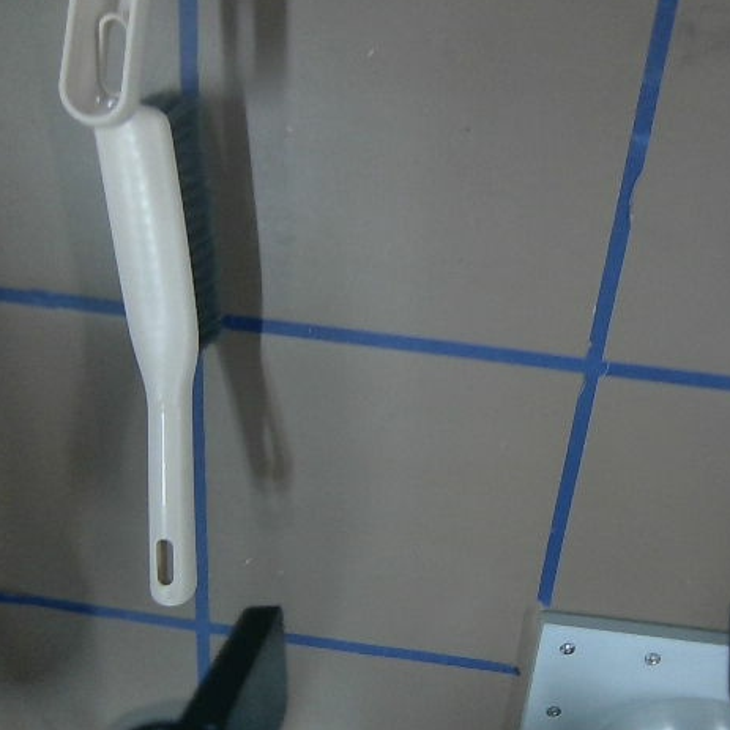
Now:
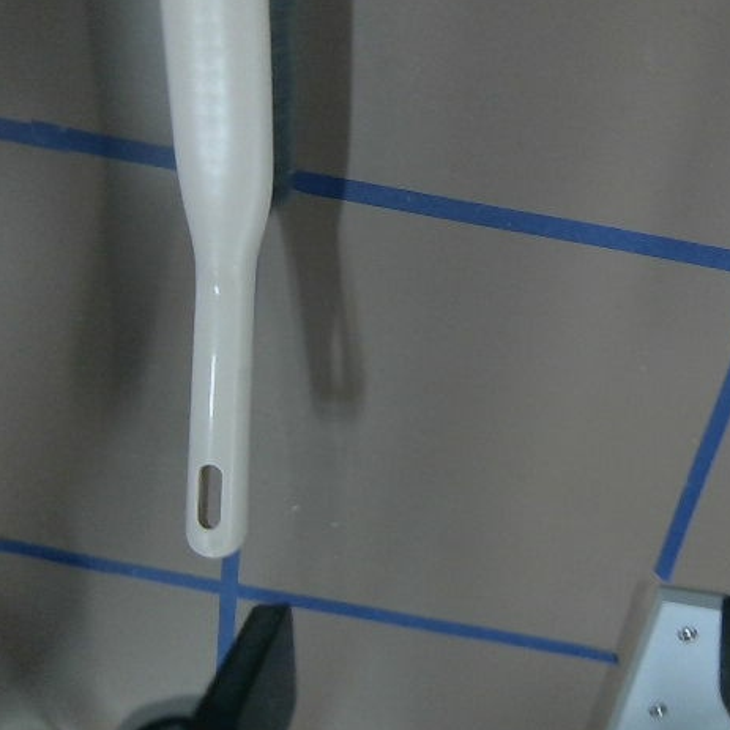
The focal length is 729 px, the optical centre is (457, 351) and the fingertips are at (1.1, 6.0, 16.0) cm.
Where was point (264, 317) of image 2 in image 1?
[211, 419]
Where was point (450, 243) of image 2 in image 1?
[345, 360]
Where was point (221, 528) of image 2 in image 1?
[174, 585]
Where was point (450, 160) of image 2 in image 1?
[337, 301]
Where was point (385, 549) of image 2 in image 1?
[322, 590]
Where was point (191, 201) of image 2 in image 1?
[140, 354]
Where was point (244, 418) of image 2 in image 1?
[188, 504]
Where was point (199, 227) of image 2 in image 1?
[147, 373]
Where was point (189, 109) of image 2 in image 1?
[135, 294]
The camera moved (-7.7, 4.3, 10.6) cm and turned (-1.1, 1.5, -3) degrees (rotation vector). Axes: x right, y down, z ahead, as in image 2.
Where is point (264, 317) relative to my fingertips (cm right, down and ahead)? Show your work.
In image 1: (211, 419)
Lens distortion: small
Corrected for the turn = (211, 419) rotated by (1.1, -1.5, 3) degrees = (187, 392)
Disparity in x = 187 - 264 = -77 px
Pixels from centre = 187 - 457 = -270 px
Depth = (focal length * move right - pixels from centre * move ahead) / disparity = (729 * (-7.7) - (-270) * 10.6) / (-77) = (-5613.3 - (-2862)) / (-77) = -2751.3 / (-77) = 35.7 cm
Right of the camera = (x - centre x) * depth / focal length = (264 - 457) * 35.7 / 729 = -9.5 cm
Down from the camera = (y - centre y) * depth / focal length = (317 - 351) * 35.7 / 729 = -1.7 cm
From the fingertips = (right, down, depth) - fingertips = (-9.5, -1.7, 35.7) - (1.1, 6.0, 16.0) = (-10.6, -7.7, 19.7) cm
Between the fingers? no
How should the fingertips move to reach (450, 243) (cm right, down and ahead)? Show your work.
In image 1: (345, 360)
Lens distortion: small
Corrected for the turn = (345, 360) rotated by (1.1, -1.5, 3) degrees = (325, 340)
Disparity in x = 325 - 450 = -125 px
Pixels from centre = 325 - 457 = -132 px
Depth = (focal length * move right - pixels from centre * move ahead) / disparity = (729 * (-7.7) - (-132) * 10.6) / (-125) = (-5613.3 - (-1399.2)) / (-125) = -4214.1 / (-125) = 33.7 cm
Right of the camera = (x - centre x) * depth / focal length = (450 - 457) * 33.7 / 729 = -0.3 cm
Down from the camera = (y - centre y) * depth / focal length = (243 - 351) * 33.7 / 729 = -5.0 cm
From the fingertips = (right, down, depth) - fingertips = (-0.3, -5.0, 33.7) - (1.1, 6.0, 16.0) = (-1.4, -11.0, 17.7) cm
Between the fingers? no
